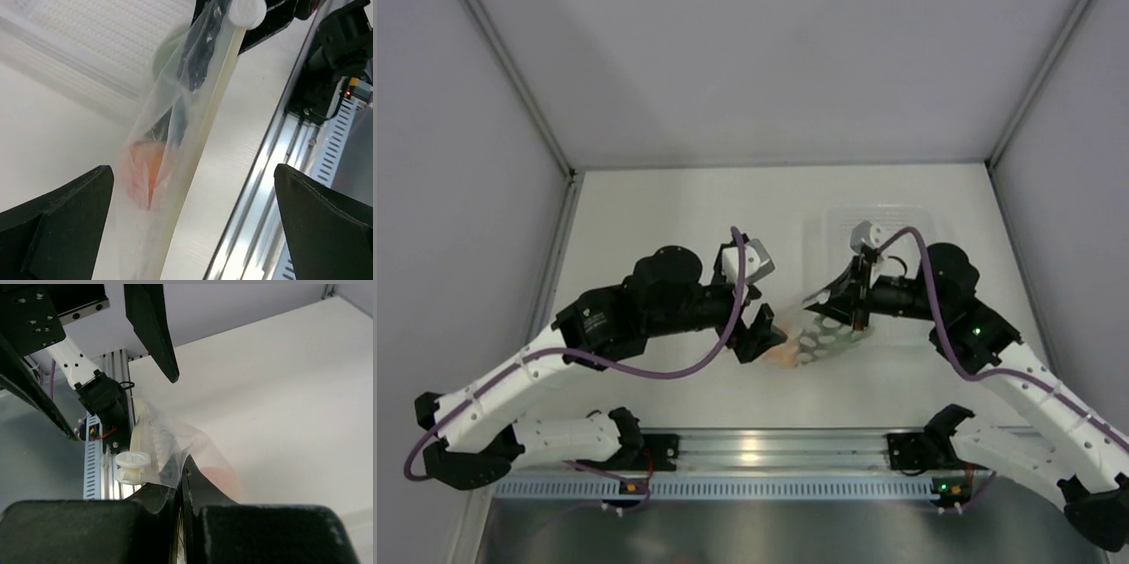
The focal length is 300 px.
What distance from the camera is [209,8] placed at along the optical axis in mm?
144

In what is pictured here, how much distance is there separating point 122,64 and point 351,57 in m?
0.351

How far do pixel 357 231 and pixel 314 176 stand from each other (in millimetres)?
440

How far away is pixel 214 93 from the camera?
143mm

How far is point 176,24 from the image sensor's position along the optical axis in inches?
20.56

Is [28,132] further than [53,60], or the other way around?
[53,60]

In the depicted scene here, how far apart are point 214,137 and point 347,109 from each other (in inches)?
9.66

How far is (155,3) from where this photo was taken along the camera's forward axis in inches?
20.83

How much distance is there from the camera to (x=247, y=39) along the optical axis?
17.6 cm

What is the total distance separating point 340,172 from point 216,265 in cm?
25.3

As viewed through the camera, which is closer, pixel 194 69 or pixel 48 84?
pixel 194 69

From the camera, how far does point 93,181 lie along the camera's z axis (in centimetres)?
12.2

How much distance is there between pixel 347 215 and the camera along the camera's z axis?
0.082 meters

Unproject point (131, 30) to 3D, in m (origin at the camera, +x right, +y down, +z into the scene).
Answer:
(-0.096, -0.191, 0.512)

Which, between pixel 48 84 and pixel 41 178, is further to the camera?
pixel 48 84

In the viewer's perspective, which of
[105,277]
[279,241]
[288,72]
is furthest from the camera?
[288,72]

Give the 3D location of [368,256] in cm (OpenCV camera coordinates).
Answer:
(4.3, 2.7, 6.9)

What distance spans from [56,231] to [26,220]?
1.3cm

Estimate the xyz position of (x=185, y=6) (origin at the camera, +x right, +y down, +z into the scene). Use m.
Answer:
(-0.001, -0.243, 0.532)

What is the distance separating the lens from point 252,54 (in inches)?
20.64

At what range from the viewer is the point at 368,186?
48.2 cm

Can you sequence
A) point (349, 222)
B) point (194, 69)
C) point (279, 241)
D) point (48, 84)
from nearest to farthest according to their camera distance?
1. point (349, 222)
2. point (194, 69)
3. point (279, 241)
4. point (48, 84)

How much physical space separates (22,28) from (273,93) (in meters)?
0.395
